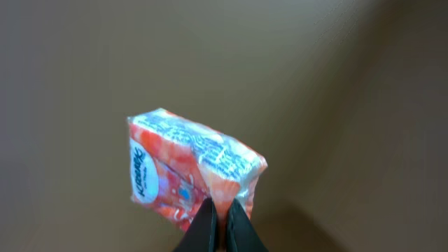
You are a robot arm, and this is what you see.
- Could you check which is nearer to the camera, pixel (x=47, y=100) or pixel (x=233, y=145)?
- Pixel (x=233, y=145), it seems.
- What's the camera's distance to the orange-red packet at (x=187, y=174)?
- The depth is 106mm.
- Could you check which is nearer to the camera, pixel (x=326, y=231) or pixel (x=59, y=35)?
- That's pixel (x=59, y=35).
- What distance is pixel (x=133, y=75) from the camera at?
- About 232mm from the camera.
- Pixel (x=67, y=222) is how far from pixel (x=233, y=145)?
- Somewhere around 267mm.
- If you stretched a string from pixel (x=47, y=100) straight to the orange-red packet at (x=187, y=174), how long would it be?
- Straight line: 174mm.
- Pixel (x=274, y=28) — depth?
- I'd estimate 310mm.
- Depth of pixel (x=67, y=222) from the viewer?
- Maybe 264mm.
